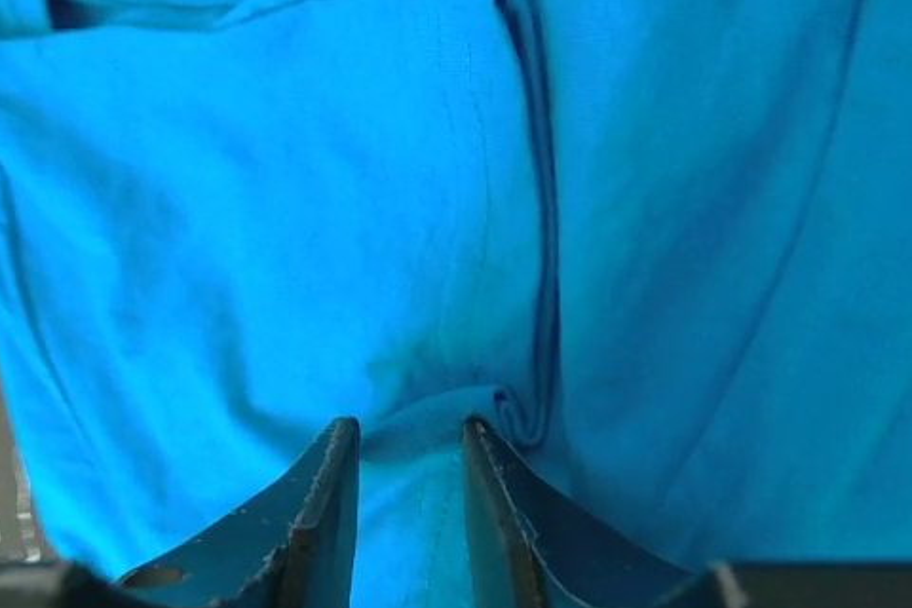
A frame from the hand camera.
If the gripper moves 0.01 meters in the direction it points, is it still short of the blue fabric at pixel column 624, row 166, or not?
A. No
B. Yes
B.
what's the side-to-side gap from the fingers to the blue fabric at pixel column 624, row 166
A. right by 0.038 meters
B. left by 0.038 meters
A.
